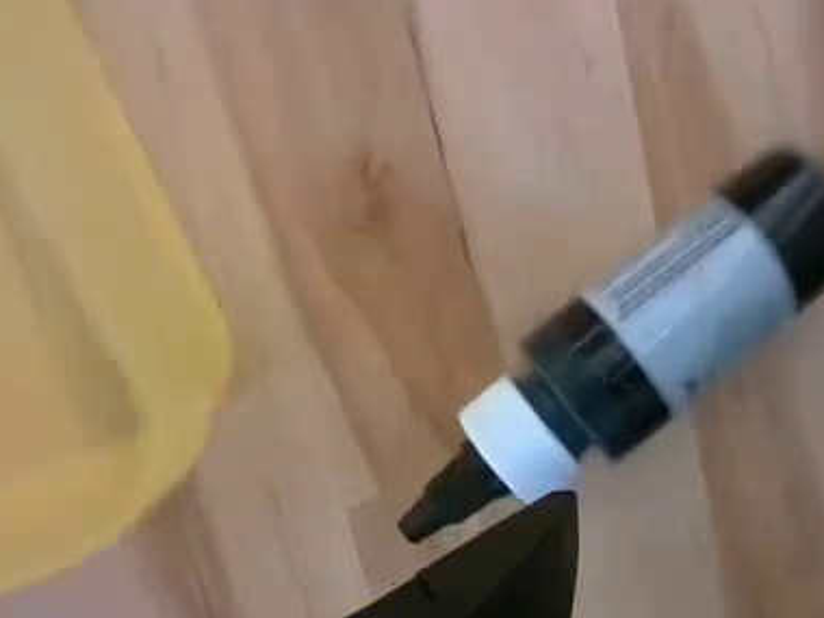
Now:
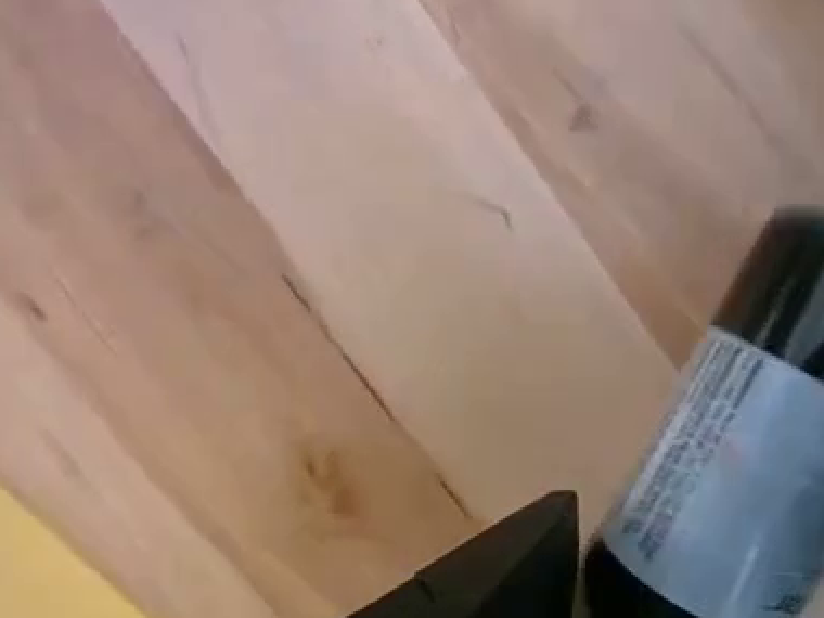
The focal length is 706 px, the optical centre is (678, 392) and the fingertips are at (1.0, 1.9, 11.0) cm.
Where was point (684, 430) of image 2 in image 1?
[674, 246]
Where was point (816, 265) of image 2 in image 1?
[794, 184]
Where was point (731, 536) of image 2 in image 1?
[679, 327]
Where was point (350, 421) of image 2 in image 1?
[409, 149]
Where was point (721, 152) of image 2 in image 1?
[745, 103]
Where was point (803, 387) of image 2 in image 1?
[758, 253]
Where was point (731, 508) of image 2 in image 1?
[687, 309]
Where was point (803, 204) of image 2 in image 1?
[794, 149]
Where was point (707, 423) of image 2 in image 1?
[691, 249]
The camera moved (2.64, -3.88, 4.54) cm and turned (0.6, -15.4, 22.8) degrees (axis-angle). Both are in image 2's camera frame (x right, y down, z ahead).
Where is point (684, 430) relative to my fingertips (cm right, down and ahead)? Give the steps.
Match in image 1: (674, 246)
Lens distortion: small
Without the rotation = (674, 246) rotated by (-0.6, 15.4, -22.8) degrees = (805, 225)
Disparity in y = 225 − 430 = -205 px
Pixels from centre = 225 − 392 = -167 px
Depth = (focal length × move down − pixels from centre × move ahead) ÷ disparity = (706 × (-3.88) − (-167) × 4.54) ÷ (-205) = (-2739.28 − (-758.18)) ÷ (-205) = -1981.1 ÷ (-205) = 9.7 cm
Right of the camera = (x − centre x) × depth ÷ focal length = (684 − 678) × 9.7 ÷ 706 = 0.1 cm
Down from the camera = (y − centre y) × depth ÷ focal length = (430 − 392) × 9.7 ÷ 706 = 0.5 cm
Offset = (right, down, depth) − fingertips = (0.1, 0.5, 9.7) − (1.0, 1.9, 11.0) = (-0.9, -1.4, -1.3) cm
Between the fingers? maybe
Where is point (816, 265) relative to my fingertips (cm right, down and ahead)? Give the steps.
Match in image 1: (794, 184)
Lens distortion: small
Without the rotation = (794, 184) rotated by (-0.6, 15.4, -22.8) degrees = (899, 109)
Disparity in y = 109 − 265 = -156 px
Pixels from centre = 109 − 392 = -283 px
Depth = (focal length × move down − pixels from centre × move ahead) ÷ disparity = (706 × (-3.88) − (-283) × 4.54) ÷ (-156) = (-2739.28 − (-1284.82)) ÷ (-156) = -1454.46 ÷ (-156) = 9.3 cm
Right of the camera = (x − centre x) × depth ÷ focal length = (816 − 678) × 9.3 ÷ 706 = 1.8 cm
Down from the camera = (y − centre y) × depth ÷ focal length = (265 − 392) × 9.3 ÷ 706 = -1.7 cm
Offset = (right, down, depth) − fingertips = (1.8, -1.7, 9.3) − (1.0, 1.9, 11.0) = (0.8, -3.6, -1.7) cm
Between the fingers? no
